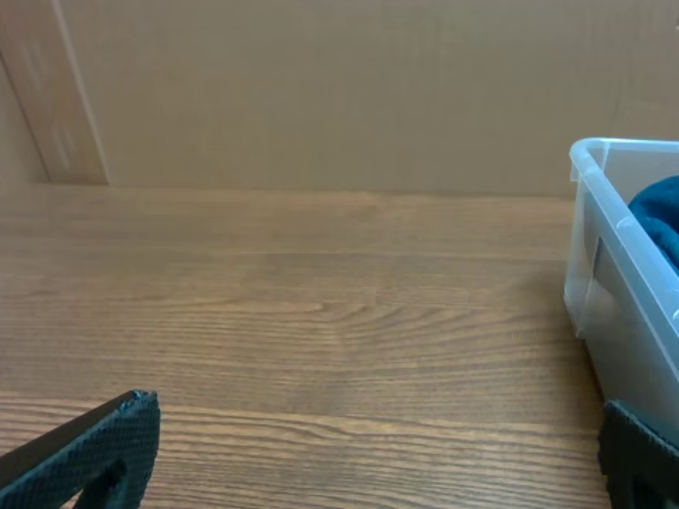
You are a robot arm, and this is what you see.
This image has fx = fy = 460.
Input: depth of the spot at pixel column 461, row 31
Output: 0.514 m
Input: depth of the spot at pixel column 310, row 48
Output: 0.548 m
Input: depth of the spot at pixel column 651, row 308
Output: 0.187 m
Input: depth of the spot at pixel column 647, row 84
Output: 0.509 m
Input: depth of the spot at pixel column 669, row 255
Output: 0.247 m
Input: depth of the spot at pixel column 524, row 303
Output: 0.394 m
